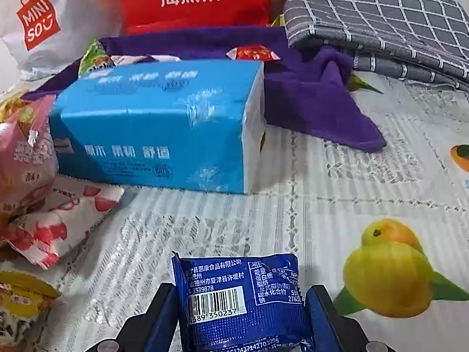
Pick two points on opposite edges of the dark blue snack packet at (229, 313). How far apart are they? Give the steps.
Real span ≈ 4.7 cm
Edge pixels: (179, 319), (304, 305)
Apparent span = √((304 − 179)² + (319 − 305)²) = 126 px
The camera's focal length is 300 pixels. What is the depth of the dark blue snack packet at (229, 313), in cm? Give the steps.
Depth = focal length × real span ÷ apparent span = 300 × 4.7 ÷ 126 = 11.2 cm
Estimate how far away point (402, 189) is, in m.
0.182
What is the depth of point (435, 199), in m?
0.174
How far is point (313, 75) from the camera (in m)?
0.283
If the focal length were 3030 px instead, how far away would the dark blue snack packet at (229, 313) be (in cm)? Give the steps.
Depth = focal length × real span ÷ apparent span = 3030 × 4.7 ÷ 126 = 113.0 cm
